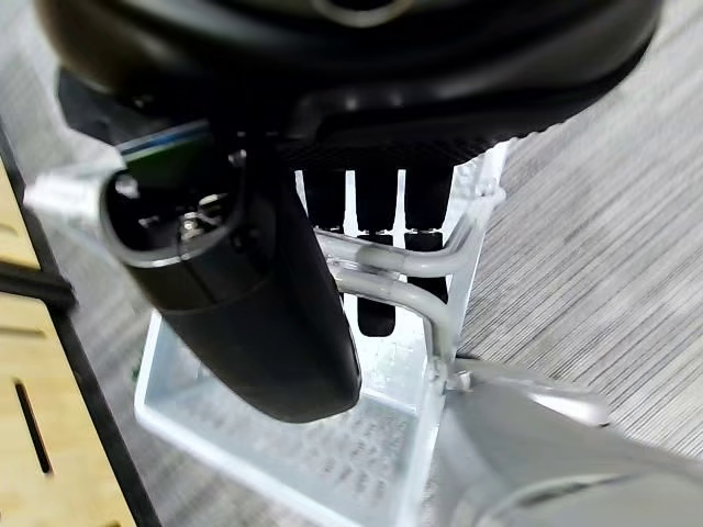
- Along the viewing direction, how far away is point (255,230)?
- 0.054 m, roughly.
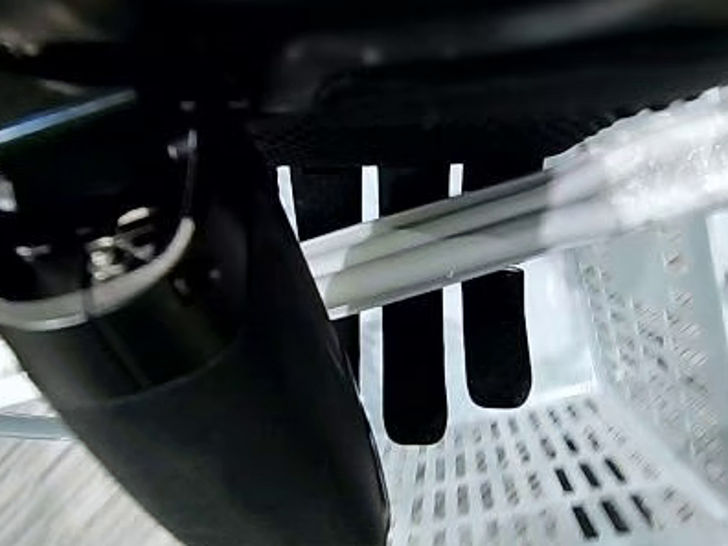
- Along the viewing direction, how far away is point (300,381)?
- 0.064 m, roughly.
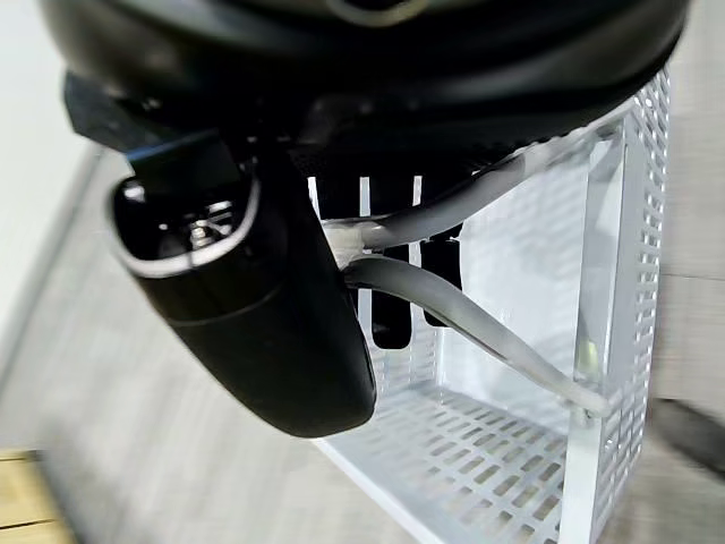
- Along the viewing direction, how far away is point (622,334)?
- 0.174 m, roughly.
